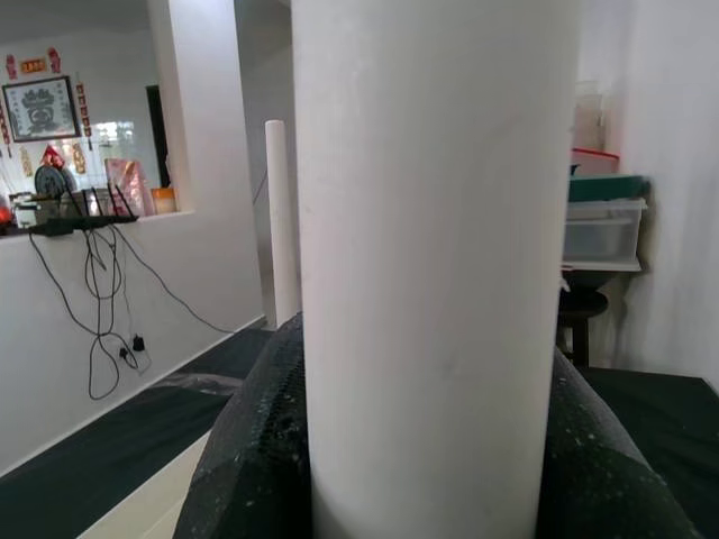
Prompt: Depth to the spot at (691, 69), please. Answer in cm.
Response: About 85.1 cm from the camera.

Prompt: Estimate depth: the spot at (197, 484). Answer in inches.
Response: About 2.3 in from the camera.

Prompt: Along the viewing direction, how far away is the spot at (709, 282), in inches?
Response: 30.2 in.

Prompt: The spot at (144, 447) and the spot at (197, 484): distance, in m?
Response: About 0.591 m apart.

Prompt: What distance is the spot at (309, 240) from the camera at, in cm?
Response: Somewhere near 6.0 cm.

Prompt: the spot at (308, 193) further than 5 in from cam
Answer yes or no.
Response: no

